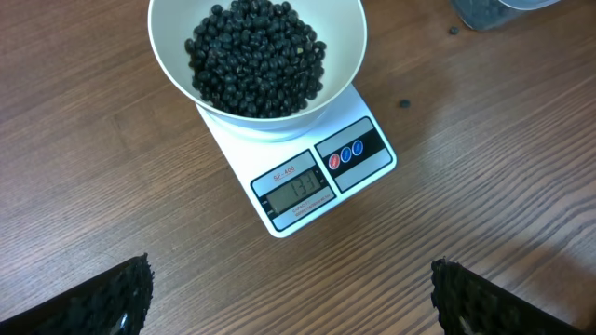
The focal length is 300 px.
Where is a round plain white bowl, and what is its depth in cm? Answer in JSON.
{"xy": [336, 18], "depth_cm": 27.4}
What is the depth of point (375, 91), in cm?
34.8
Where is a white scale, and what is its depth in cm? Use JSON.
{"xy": [301, 173], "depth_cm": 29.5}
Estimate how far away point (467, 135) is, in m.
0.35
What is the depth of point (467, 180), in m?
0.34
